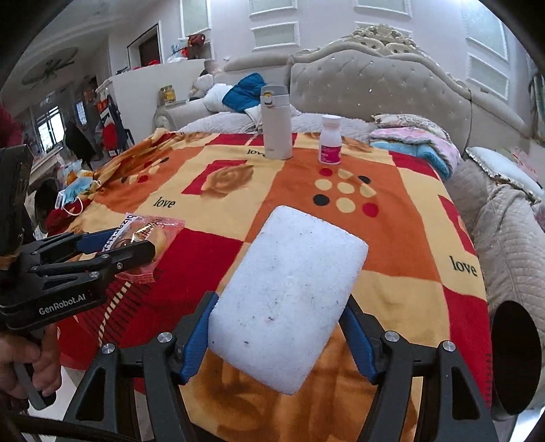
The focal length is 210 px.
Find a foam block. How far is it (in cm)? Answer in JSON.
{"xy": [290, 299], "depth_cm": 8.8}
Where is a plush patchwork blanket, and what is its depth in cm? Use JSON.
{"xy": [426, 218], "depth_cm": 27.4}
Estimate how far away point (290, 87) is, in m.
1.406
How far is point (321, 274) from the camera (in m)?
0.093
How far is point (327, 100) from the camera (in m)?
1.284
